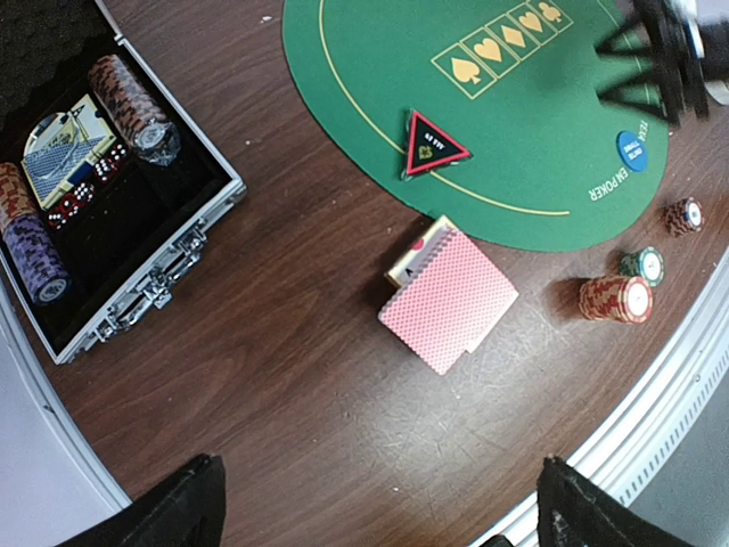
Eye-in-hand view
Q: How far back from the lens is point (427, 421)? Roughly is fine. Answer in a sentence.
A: It's roughly 30 centimetres from the lens.
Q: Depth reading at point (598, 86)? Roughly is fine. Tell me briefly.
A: Roughly 36 centimetres from the viewpoint.
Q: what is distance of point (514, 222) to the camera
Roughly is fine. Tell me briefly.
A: 32 centimetres from the camera.
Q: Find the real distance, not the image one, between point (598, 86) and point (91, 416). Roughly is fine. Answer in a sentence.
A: The distance is about 62 centimetres.
